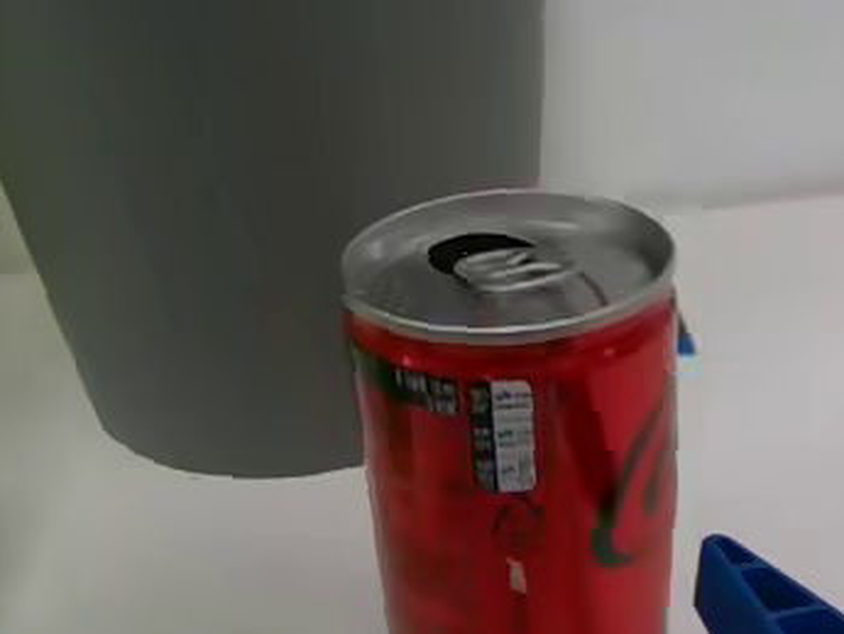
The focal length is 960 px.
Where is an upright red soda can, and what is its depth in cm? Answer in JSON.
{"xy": [517, 503], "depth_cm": 14.2}
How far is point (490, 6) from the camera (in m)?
0.243
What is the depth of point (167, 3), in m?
0.214
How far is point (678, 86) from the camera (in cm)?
40.6
